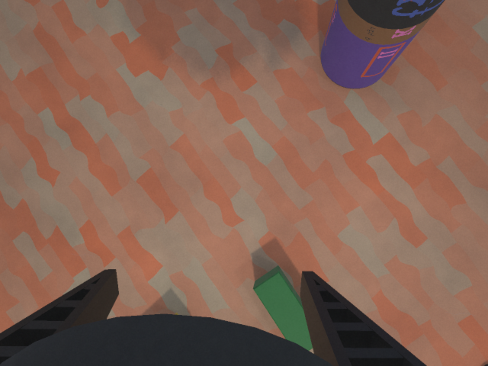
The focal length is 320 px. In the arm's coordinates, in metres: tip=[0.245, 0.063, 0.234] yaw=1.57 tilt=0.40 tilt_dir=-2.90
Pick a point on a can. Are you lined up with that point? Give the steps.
Can: pixel (370, 37)
Going straight down, the gripper lands at: (244, 242)
Error right in the picture ~ 0.077 m
Error up in the picture ~ 0.122 m
Picture right, in the arm's axes = (cos(yaw), sin(yaw)) = (cos(1.57), sin(1.57)) = (0.001, 1.000)
Picture up, in the arm's axes = (-sin(yaw), cos(yaw)) = (-1.000, 0.001)
Move = error right * picture right + error up * picture up = 0.077 * (0.001, 1.000) + 0.122 * (-1.000, 0.001) = (-0.122, 0.077) m
Target = tip + move = (0.245, 0.063) + (-0.122, 0.077) = (0.123, 0.140) m
Distance to move = sqrt((-0.122)**2 + 0.077**2) = 0.144 m
Lined up (within 0.02 m)? 0.144 >= 0.02, so no
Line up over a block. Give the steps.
Block: pixel (284, 306)
Going straight down, the gripper lands at: (244, 242)
Error right in the picture ~ 0.030 m
Error up in the picture ~ -0.040 m
Picture right, in the arm's axes = (cos(yaw), sin(yaw)) = (cos(1.57), sin(1.57)) = (0.001, 1.000)
Picture up, in the arm's axes = (-sin(yaw), cos(yaw)) = (-1.000, 0.001)
Move = error right * picture right + error up * picture up = 0.030 * (0.001, 1.000) + (-0.040) * (-1.000, 0.001) = (0.040, 0.030) m
Target = tip + move = (0.245, 0.063) + (0.040, 0.030) = (0.285, 0.093) m
Distance to move = sqrt(0.040**2 + 0.030**2) = 0.050 m
Already lined up (within 0.02 m)? 0.050 >= 0.02, so no
